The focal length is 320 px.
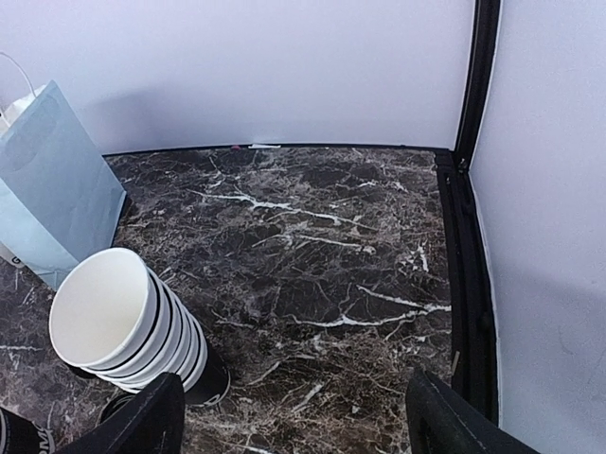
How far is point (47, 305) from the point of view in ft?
1.412

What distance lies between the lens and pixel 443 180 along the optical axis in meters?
0.479

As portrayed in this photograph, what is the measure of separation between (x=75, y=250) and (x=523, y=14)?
0.659 metres

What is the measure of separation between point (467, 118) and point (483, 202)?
143mm

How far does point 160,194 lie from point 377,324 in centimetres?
43.2

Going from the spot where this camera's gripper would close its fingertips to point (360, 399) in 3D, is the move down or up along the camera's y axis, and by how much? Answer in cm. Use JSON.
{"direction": "down", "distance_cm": 12.4}

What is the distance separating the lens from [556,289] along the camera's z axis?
0.740ft

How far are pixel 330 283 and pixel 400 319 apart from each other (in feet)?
0.312

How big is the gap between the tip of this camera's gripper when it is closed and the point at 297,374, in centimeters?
25.3

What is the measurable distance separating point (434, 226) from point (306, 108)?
301 millimetres

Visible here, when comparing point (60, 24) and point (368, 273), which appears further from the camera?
point (60, 24)

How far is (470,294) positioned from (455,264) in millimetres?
43

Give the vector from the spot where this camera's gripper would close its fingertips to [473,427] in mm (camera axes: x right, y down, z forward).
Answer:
(41, -6, -36)

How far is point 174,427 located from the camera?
0.272 ft

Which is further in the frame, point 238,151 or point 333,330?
point 238,151

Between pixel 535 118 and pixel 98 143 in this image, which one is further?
pixel 98 143

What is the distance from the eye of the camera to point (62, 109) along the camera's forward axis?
1.255 ft

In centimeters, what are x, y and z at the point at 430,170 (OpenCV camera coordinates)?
(22.1, -9.2, 49.0)

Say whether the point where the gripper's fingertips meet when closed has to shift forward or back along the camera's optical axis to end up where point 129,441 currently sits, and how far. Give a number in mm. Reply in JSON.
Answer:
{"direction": "back", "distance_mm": 37}

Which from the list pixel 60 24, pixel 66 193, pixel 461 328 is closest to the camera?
pixel 461 328

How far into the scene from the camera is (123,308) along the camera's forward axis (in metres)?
0.217

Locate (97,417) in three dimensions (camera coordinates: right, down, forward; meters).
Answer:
(-0.247, 0.238, 0.305)

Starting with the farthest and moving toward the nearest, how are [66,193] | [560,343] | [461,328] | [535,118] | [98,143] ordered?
[98,143], [66,193], [461,328], [535,118], [560,343]

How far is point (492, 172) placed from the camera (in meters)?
0.412

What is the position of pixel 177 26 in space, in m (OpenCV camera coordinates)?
(-0.201, -0.344, 0.459)

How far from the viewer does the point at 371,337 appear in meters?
0.338

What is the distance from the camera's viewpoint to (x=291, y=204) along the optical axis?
48.7cm
